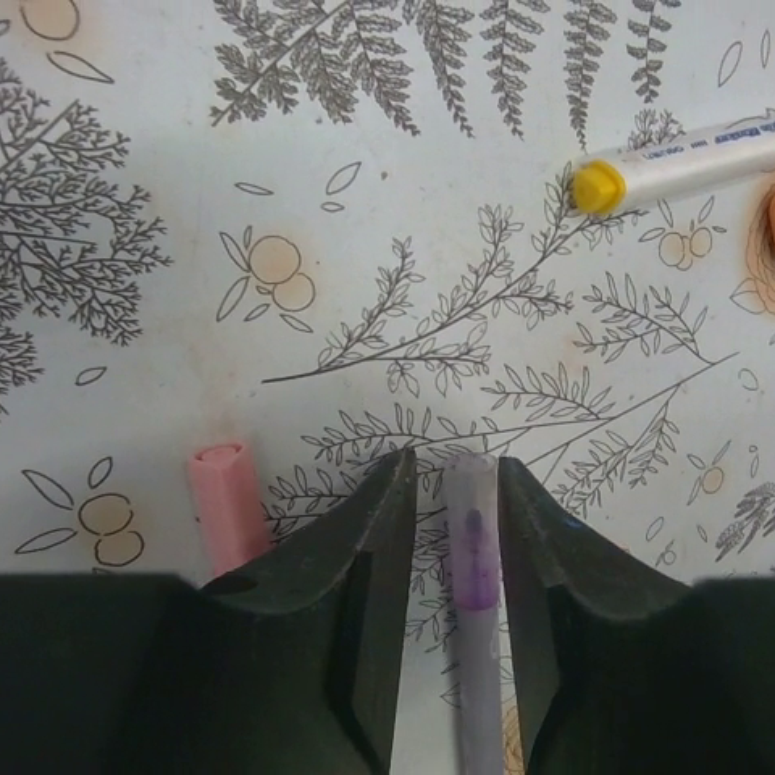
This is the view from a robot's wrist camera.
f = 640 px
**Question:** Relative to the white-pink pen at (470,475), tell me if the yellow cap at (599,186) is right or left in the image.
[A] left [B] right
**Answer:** [B] right

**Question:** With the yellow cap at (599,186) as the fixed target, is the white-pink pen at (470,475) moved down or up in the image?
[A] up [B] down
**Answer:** [A] up

